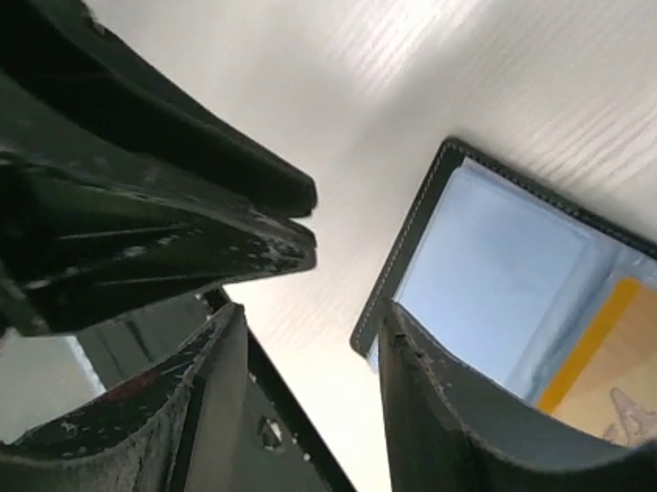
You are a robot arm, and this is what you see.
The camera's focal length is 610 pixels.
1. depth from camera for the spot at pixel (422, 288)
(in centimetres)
24.4
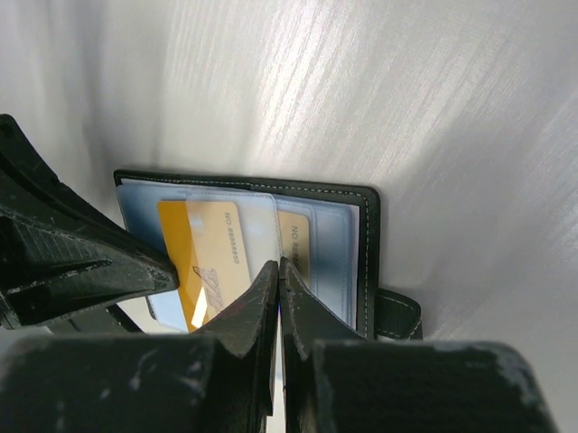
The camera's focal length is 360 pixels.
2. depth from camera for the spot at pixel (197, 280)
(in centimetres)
18.7
